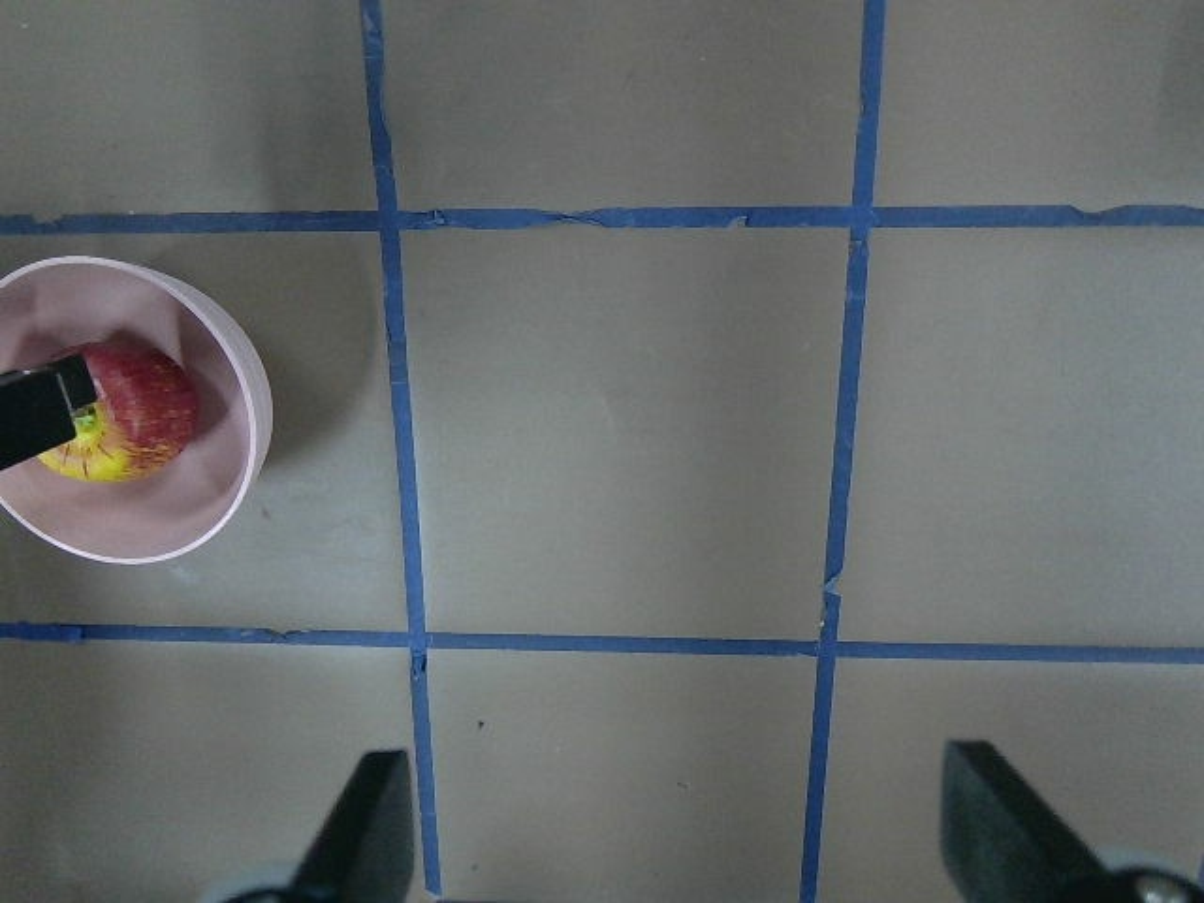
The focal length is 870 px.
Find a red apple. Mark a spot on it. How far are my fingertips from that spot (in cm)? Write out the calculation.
Where the fingertips would meet: pixel (672, 772), depth ≈ 16.0 cm
Red apple: pixel (140, 424), depth ≈ 41.5 cm
Forward = object depth − fingertip depth = 41.5 − 16.0 = 25.5 cm
Right of the fingertips ≈ -23.7 cm
Down from the fingertips ≈ -7.0 cm
Total distance = √(forward² + right² + down²) = √(25.5² + (-23.7)² + (-7.0)²) = 35.5 cm
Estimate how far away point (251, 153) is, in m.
0.437
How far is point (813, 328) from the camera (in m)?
0.446
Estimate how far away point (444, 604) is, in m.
0.503
